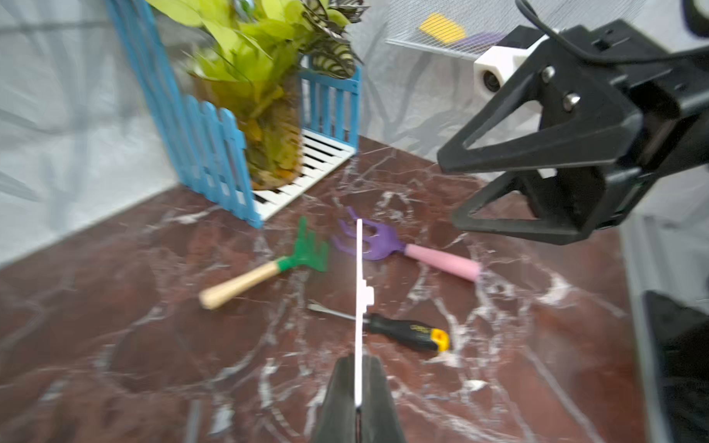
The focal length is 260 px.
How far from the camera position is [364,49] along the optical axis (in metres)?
0.643

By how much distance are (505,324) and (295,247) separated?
0.961 ft

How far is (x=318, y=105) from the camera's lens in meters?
0.589

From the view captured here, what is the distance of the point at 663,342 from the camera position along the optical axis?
0.984ft

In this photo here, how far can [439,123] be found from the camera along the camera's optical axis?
2.049 feet

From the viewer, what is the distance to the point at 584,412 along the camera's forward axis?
10.01 inches

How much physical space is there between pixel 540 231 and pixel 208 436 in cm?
31.1

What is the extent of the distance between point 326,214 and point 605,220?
1.158 feet

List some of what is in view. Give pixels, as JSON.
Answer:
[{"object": "cover", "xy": [359, 282]}]

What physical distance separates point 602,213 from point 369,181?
0.400 m

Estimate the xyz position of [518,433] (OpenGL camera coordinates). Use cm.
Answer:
(15.3, -18.6, -23.9)

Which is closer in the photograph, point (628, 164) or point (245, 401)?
point (628, 164)

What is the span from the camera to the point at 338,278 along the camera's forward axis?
35.3 centimetres

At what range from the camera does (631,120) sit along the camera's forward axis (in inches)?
4.09

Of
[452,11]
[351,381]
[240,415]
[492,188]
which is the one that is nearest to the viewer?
[351,381]

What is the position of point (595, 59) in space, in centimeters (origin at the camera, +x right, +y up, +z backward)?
(11.5, 7.2, -12.3)

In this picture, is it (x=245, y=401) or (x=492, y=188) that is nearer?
(x=492, y=188)

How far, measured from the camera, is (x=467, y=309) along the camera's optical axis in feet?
1.084
